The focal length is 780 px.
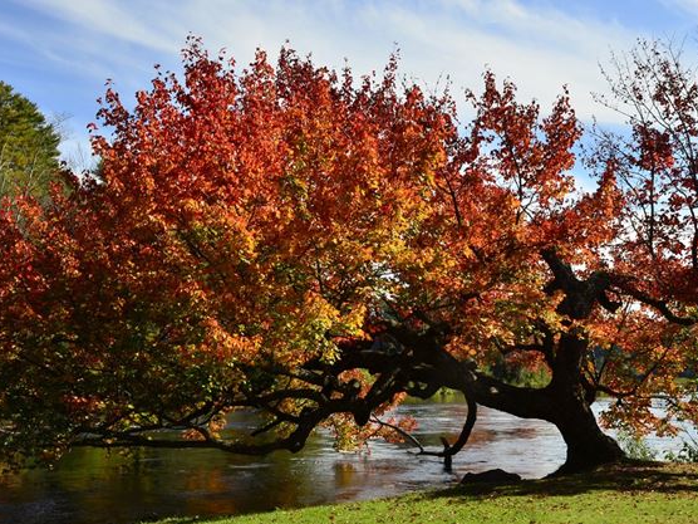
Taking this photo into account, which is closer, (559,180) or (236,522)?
(236,522)

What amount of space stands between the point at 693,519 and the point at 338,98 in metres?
15.1

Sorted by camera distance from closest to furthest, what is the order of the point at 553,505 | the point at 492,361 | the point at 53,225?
the point at 553,505
the point at 53,225
the point at 492,361

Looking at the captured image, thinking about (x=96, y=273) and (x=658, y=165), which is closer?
(x=96, y=273)

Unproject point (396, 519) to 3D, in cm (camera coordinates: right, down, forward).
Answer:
(96, 521, 1579)

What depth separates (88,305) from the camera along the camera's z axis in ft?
53.9

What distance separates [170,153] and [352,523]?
8387 millimetres

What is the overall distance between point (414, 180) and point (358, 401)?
21.1ft

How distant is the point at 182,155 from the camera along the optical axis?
16.3 metres

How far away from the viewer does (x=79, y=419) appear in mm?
17686

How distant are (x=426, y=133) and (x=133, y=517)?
14.1 metres

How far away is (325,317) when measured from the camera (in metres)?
14.3

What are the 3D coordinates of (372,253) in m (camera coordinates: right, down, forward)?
(0.46, -0.17, 15.20)

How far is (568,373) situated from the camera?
859 inches

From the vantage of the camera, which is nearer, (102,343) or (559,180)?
(102,343)

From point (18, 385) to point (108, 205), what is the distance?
444 centimetres

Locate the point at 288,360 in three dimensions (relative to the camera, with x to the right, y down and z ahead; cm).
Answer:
(-114, 186, 1497)

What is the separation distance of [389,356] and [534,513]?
23.1ft

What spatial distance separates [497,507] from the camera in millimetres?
16197

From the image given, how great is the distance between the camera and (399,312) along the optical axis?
1912cm

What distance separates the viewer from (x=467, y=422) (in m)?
21.7

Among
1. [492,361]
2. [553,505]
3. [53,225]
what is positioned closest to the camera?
[553,505]

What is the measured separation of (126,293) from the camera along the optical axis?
16.2 metres
